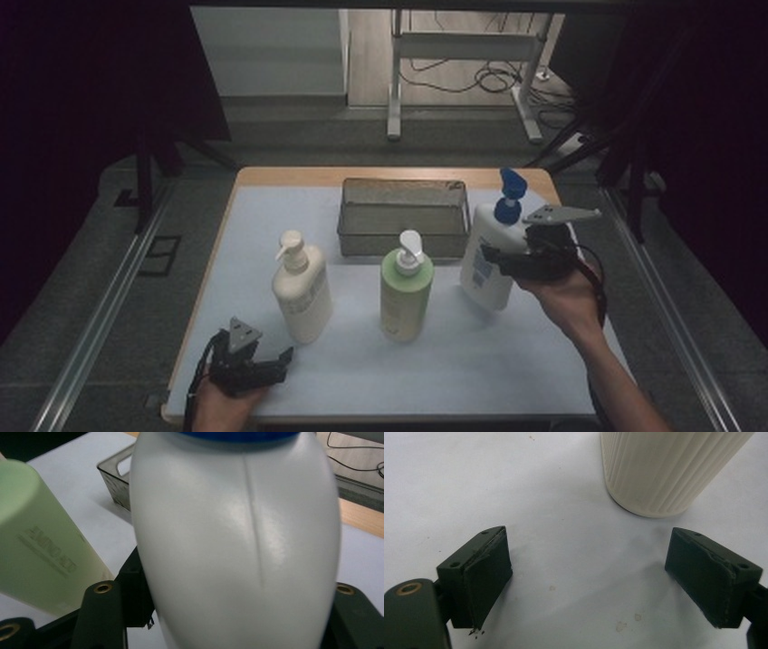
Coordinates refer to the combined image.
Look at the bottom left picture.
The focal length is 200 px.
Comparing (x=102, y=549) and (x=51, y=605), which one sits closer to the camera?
(x=51, y=605)

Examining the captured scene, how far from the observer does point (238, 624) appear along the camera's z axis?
6.1 centimetres

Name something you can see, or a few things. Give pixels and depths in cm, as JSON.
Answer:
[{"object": "pale green pump bottle", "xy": [40, 535], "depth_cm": 13.2}]

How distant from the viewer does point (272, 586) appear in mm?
60

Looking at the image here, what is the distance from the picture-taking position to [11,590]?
142 millimetres

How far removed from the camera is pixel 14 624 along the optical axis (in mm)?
60

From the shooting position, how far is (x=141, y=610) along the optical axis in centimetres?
7.7

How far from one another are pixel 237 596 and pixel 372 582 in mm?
329

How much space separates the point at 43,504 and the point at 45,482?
14.36 inches

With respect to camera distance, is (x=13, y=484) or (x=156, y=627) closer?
(x=13, y=484)

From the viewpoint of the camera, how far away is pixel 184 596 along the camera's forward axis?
2.51 inches

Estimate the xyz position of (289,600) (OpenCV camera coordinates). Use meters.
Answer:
(0.030, 0.019, 0.060)

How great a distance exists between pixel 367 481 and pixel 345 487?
7.92 inches

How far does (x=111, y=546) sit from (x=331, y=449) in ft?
6.570

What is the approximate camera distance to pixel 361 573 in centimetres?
28.7

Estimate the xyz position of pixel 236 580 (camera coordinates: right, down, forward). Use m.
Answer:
(0.014, 0.012, 0.061)

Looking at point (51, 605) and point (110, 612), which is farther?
point (51, 605)

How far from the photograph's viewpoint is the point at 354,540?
1.052 ft
